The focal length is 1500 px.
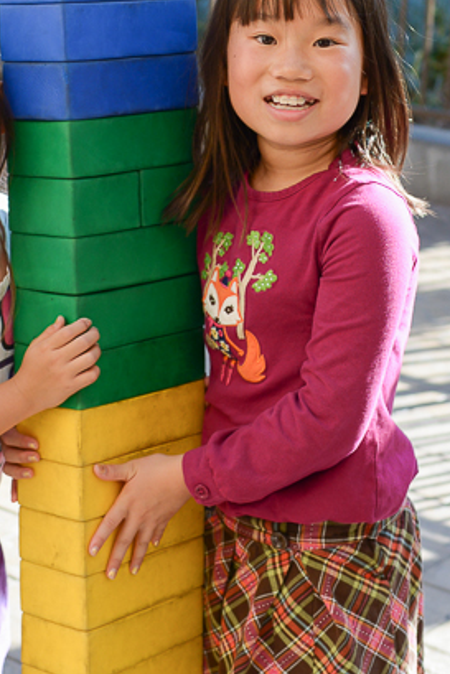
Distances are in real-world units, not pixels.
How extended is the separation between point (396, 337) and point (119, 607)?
1.74 ft

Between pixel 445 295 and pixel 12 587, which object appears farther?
pixel 445 295

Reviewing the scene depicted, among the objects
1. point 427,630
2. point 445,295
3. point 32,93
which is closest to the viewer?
point 32,93

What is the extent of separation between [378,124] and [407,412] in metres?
2.89

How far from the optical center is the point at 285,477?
199 centimetres

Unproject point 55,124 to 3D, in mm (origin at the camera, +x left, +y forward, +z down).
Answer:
(216, 1922, -271)

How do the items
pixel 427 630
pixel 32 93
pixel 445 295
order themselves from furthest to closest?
pixel 445 295, pixel 427 630, pixel 32 93

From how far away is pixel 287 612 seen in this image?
7.01 feet

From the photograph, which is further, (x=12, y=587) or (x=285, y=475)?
(x=12, y=587)

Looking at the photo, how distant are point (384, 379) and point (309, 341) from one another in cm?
12

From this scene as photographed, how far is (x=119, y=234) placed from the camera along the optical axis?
2.01 meters

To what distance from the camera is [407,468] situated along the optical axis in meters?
2.17

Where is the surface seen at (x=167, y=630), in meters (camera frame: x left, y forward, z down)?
(0.08, 2.17, 0.43)

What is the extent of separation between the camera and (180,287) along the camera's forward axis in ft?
7.00

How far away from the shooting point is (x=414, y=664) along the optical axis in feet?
7.37

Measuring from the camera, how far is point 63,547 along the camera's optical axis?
6.61 feet

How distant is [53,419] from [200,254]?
0.33m

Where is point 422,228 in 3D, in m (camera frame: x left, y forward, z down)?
(-0.93, 7.24, -0.51)

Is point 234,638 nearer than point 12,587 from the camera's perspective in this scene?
Yes

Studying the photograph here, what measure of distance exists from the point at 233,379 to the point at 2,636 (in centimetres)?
57

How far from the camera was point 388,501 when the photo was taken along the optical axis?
6.90 ft

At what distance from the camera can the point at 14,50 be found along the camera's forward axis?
1.96 metres

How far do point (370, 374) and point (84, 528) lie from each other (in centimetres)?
43
